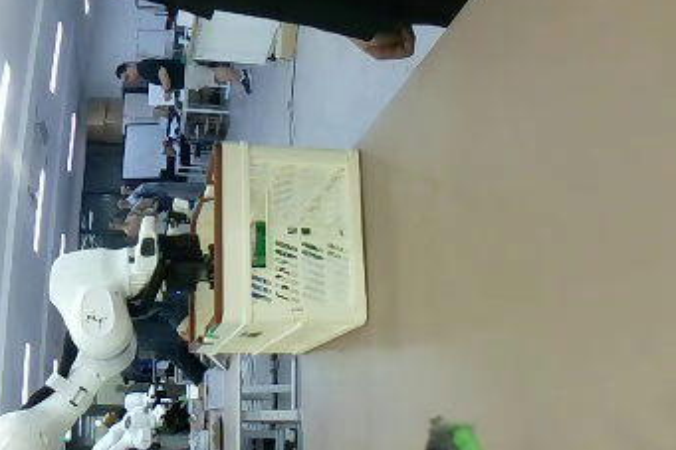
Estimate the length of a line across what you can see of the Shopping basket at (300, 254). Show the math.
Actual size ≈ 17.5 cm
Opposite edges: (221, 247), (364, 255)
Size in pixels = √((364 - 221)² + (255 - 247)²) = 143 px
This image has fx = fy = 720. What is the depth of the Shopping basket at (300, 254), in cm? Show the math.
Depth = focal length × actual size / size in pixels = 720 × 17.5 / 143 = 88.1 cm
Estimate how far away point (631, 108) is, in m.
0.386
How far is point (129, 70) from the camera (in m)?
4.688
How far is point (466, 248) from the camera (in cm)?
63.0
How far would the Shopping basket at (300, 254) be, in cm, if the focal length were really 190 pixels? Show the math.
Depth = focal length × actual size / size in pixels = 190 × 17.5 / 143 = 23.3 cm
